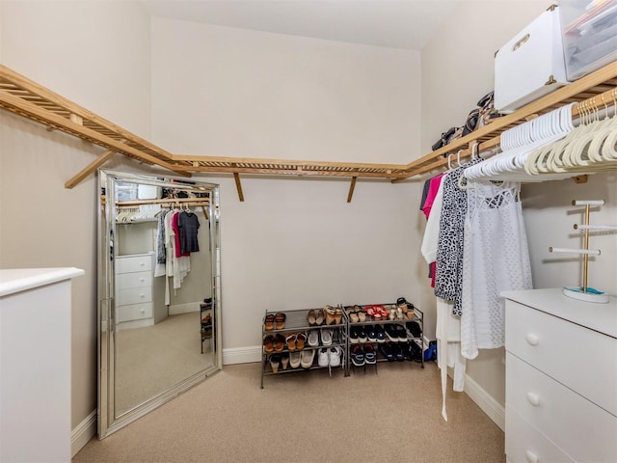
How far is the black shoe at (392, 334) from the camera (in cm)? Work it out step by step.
Edge pixels: (388, 323), (394, 341)
Real span across the line of sight ≈ 17.2 cm
Apparent span = √((394 − 388)² + (341 − 323)²) = 19 px
Focal length ≈ 220 px
Depth = focal length × real span ÷ apparent span = 220 × 17.2 ÷ 19 = 199.2 cm
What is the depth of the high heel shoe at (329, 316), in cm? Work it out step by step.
Edge pixels: (329, 305), (329, 325)
Real span across the line of sight ≈ 17.3 cm
Apparent span = 325 − 305 = 20 px
Depth = focal length × real span ÷ apparent span = 220 × 17.3 ÷ 20 = 190.3 cm
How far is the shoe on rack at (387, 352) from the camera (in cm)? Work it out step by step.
Edge pixels: (383, 342), (391, 361)
Real span across the line of sight ≈ 18.9 cm
Apparent span = √((391 − 383)² + (361 − 342)²) = 21 px
Depth = focal length × real span ÷ apparent span = 220 × 18.9 ÷ 21 = 198.0 cm
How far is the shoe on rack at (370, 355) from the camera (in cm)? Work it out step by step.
Edge pixels: (370, 343), (371, 364)
Real span across the line of sight ≈ 18.4 cm
Apparent span = √((371 − 370)² + (364 − 343)²) = 21 px
Depth = focal length × real span ÷ apparent span = 220 × 18.4 ÷ 21 = 192.8 cm
